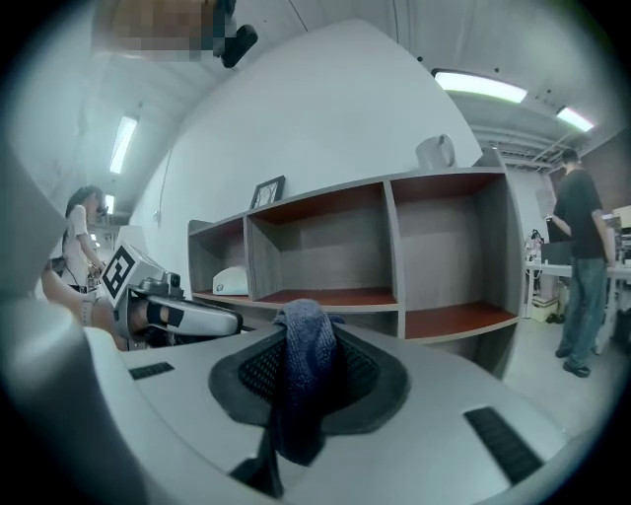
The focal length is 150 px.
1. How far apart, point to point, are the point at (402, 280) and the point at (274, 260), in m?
around 0.329 m
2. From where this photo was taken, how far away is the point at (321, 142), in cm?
around 41.2 cm
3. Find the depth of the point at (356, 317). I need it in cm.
around 36.1 cm
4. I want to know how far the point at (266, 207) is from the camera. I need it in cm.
around 31.3 cm
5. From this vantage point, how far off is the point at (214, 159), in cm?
around 62.9 cm
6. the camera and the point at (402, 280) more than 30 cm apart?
no
